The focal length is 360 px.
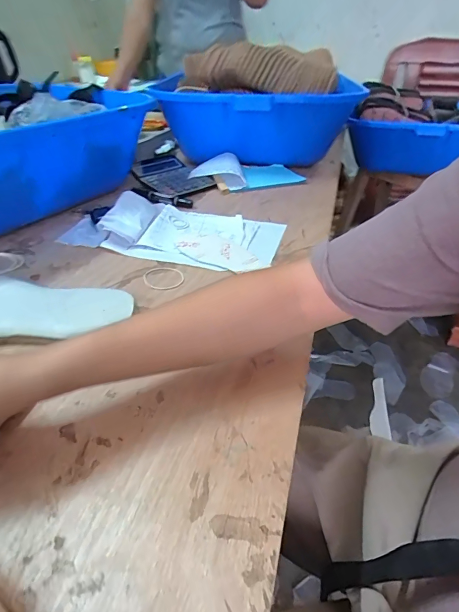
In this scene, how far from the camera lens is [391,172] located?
128.8cm

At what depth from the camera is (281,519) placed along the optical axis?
0.249 meters

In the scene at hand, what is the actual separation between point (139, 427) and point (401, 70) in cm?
228.9

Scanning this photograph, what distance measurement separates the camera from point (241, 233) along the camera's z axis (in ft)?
1.947

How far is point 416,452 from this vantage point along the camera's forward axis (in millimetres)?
428

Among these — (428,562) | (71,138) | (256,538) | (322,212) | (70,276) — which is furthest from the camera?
(322,212)

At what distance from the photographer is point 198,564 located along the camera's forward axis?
227mm

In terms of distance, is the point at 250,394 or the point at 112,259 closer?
the point at 250,394

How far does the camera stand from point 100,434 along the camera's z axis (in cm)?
30.3

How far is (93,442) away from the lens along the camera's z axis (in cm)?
29.7

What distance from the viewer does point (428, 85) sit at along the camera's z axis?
6.394ft

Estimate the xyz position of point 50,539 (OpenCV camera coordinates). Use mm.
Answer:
(-118, 154, 237)

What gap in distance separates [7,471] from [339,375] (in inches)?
43.61

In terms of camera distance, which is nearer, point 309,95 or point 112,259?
point 112,259

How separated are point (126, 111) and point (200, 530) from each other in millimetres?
646

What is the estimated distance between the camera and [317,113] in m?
0.791

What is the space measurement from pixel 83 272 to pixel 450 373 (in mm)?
1290

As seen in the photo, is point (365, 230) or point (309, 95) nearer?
point (365, 230)

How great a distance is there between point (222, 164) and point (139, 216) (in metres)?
0.296

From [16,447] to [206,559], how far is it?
6.87 inches

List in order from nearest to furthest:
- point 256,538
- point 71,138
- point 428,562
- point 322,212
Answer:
point 256,538 → point 428,562 → point 71,138 → point 322,212

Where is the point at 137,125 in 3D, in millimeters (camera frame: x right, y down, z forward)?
(-172, -334, 675)

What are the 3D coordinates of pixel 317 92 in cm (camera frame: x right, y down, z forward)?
(18.2, -44.1, 75.8)
